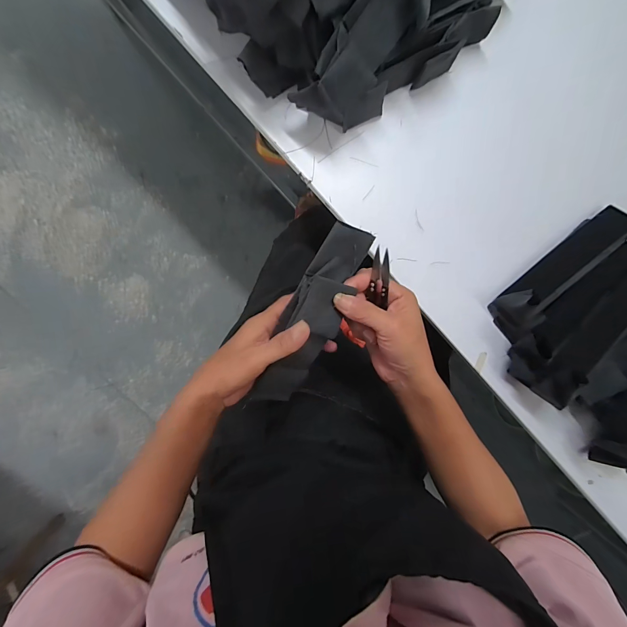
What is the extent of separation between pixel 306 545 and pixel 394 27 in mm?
442

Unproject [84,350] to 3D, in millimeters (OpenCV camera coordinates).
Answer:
(-851, 136, 1184)

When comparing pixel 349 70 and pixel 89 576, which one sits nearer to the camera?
pixel 89 576

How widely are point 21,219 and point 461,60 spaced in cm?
140.0

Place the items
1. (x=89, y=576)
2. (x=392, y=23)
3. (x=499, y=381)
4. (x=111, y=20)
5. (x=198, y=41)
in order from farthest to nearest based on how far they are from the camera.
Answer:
(x=111, y=20) → (x=499, y=381) → (x=198, y=41) → (x=392, y=23) → (x=89, y=576)

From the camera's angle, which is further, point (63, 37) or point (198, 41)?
point (63, 37)

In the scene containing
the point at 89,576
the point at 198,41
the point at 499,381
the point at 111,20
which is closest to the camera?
the point at 89,576

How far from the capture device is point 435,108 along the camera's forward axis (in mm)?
387

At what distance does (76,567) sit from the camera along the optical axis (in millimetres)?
226

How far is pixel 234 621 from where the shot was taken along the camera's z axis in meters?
0.152

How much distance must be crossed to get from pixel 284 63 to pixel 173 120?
98.8 centimetres

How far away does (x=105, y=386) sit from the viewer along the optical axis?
1201mm

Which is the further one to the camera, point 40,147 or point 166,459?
point 40,147

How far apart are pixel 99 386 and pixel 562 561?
54.67 inches

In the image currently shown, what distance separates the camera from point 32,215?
111.1 centimetres

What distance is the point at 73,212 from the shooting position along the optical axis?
1111 mm

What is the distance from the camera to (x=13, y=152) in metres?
1.085

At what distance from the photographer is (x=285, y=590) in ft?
0.555

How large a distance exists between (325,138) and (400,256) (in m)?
0.169

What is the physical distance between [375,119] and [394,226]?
0.129 m

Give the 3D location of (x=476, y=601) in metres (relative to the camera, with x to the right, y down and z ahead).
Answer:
(0.102, 0.180, 0.199)

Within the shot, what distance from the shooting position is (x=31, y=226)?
1.117 m

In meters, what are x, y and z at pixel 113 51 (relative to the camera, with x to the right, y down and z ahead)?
(-0.658, -0.861, 1.045)
